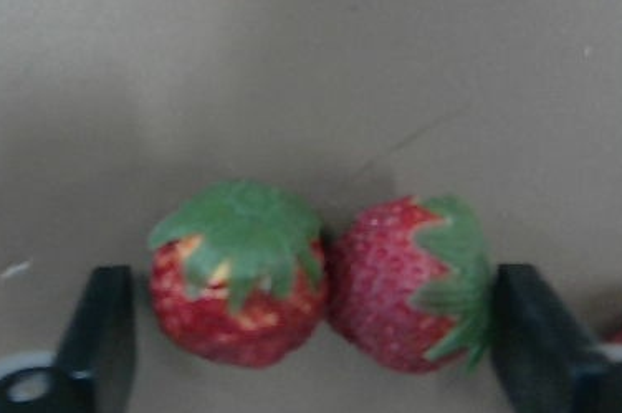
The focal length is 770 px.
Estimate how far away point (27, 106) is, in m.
0.14
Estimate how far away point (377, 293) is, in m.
0.13
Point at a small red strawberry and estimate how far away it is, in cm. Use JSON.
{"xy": [239, 280], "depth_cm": 12.3}
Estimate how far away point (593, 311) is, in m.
0.17
